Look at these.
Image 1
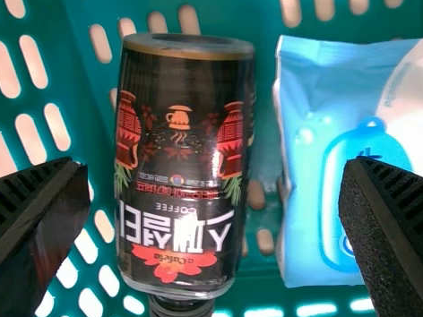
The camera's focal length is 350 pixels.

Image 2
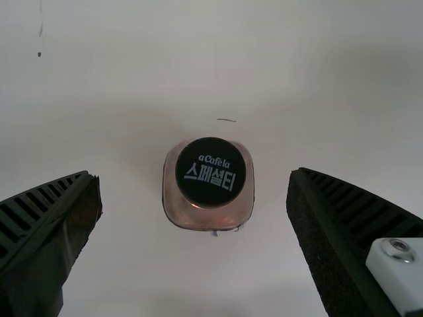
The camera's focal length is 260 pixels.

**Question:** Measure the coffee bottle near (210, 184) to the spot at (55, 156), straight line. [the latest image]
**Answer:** I get 248 mm.

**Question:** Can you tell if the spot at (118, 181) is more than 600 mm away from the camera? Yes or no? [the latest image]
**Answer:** No.

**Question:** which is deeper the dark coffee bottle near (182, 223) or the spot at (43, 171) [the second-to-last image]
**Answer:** It would be the dark coffee bottle near (182, 223).

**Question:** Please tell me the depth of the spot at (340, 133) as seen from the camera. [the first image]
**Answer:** 149 mm, roughly.

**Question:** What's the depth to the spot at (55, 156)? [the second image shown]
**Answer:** It's 302 mm away.

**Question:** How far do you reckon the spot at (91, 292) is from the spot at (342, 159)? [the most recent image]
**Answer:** That's roughly 325 mm.

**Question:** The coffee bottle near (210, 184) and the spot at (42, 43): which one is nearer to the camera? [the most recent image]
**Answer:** It looks like the coffee bottle near (210, 184) is nearer.

